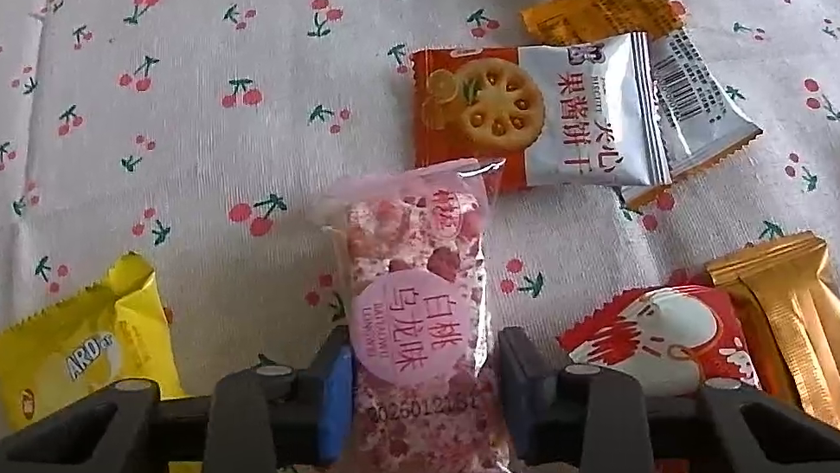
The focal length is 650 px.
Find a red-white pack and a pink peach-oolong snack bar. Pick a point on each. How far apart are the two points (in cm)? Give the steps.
Red-white pack: at (658, 333), depth ~ 13.9 cm
Pink peach-oolong snack bar: at (420, 315), depth ~ 13.8 cm
Difference across the image ~ 5.5 cm
Depth difference = 13.9 - 13.8 = 0.1 cm
Total distance = sqrt(difference across the image**2 + depth difference**2) = sqrt(5.5**2 + 0.1**2) = 5.5 cm
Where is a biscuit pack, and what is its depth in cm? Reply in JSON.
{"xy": [529, 116], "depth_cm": 18.0}
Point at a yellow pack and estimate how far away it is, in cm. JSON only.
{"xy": [87, 350], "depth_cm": 14.7}
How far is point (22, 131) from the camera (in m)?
0.204
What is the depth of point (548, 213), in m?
0.182
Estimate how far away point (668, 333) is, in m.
0.138
